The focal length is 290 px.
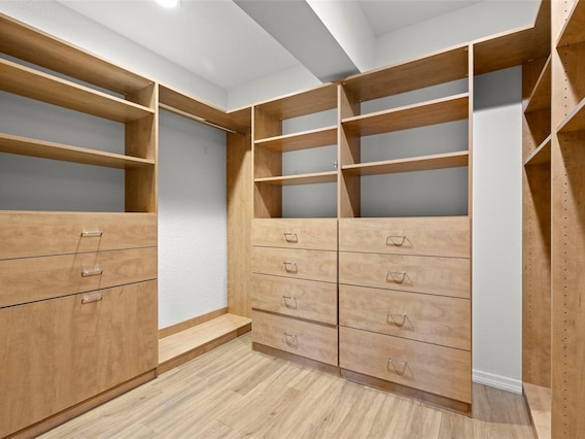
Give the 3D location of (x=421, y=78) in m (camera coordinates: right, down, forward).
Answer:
(0.90, -0.97, 1.94)

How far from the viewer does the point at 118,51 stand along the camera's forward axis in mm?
2281

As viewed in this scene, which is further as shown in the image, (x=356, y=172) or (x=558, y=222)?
(x=356, y=172)

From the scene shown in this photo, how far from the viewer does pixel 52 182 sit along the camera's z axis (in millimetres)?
1930

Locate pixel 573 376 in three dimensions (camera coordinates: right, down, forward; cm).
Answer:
(109, 61, 106)

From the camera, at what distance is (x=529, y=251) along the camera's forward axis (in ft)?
5.69

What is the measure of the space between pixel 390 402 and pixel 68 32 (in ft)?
10.5

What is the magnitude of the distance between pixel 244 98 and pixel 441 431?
10.3 ft

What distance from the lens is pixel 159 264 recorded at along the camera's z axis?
2.57 m

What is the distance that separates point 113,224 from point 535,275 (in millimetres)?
2645

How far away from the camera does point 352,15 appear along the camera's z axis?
6.25 feet

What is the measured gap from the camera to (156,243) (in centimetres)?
208

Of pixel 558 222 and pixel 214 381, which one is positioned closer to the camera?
pixel 558 222

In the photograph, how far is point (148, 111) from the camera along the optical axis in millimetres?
2059

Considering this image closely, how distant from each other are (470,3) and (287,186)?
6.28ft

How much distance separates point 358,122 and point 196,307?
7.42 feet

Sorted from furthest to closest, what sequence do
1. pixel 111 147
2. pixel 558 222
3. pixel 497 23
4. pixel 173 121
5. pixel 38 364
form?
pixel 173 121
pixel 111 147
pixel 497 23
pixel 38 364
pixel 558 222

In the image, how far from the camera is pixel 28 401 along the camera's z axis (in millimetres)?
1498

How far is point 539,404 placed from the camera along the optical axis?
1.55 meters

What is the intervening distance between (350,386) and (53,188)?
7.75ft

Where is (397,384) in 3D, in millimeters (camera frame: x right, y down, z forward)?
(673, 1059, 1804)

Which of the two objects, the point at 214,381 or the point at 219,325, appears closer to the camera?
the point at 214,381

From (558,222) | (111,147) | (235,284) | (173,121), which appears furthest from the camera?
(235,284)
